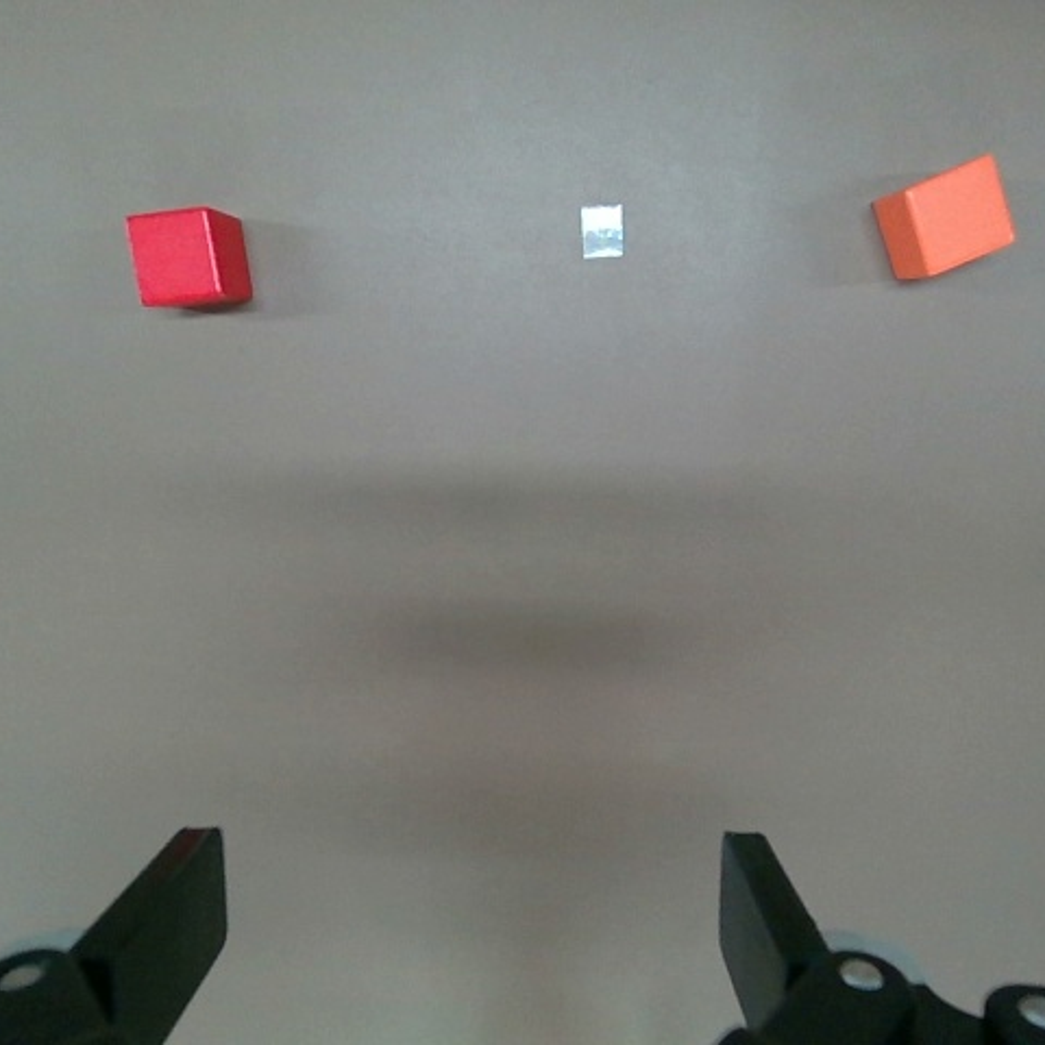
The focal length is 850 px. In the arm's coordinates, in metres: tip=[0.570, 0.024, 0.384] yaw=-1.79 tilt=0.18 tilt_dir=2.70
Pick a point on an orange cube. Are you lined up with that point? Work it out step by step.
Orange cube: at (945, 218)
Going straight down, the gripper lands at: (536, 469)
Gap right in the image ≈ 0.228 m
Gap up in the image ≈ 0.145 m
Image right, in the arm's axes = (cos(yaw), sin(yaw)) = (cos(-1.79), sin(-1.79)) = (-0.217, -0.976)
Image up, in the arm's axes = (-sin(yaw), cos(yaw)) = (0.976, -0.217)
Move = gap right × image right + gap up × image up = 0.228 × (-0.217, -0.976) + 0.145 × (0.976, -0.217) = (0.092, -0.254) m
Target = tip + move = (0.570, 0.024) + (0.092, -0.254) = (0.662, -0.230) m
Distance to move = √(0.092² + (-0.254)²) = 0.270 m
Lined up (within 0.02 m)? 0.270 ≥ 0.02, so no
